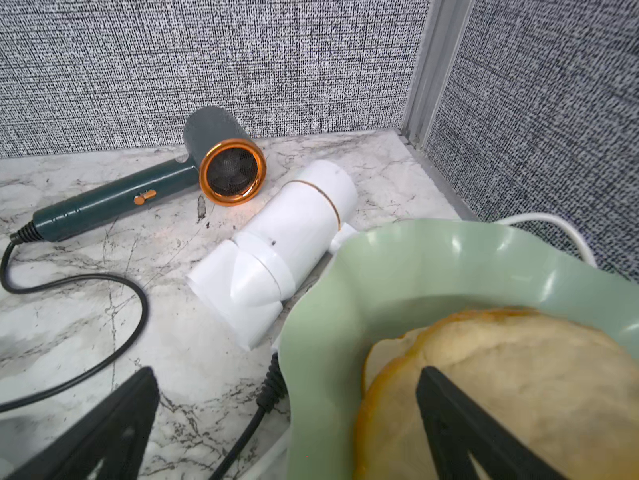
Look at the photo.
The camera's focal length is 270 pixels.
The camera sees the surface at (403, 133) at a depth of 44.3 cm.
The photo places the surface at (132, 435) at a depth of 7.7 cm.
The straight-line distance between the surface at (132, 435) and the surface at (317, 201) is 18.0 cm.
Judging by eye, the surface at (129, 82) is 35.0 cm from the camera.
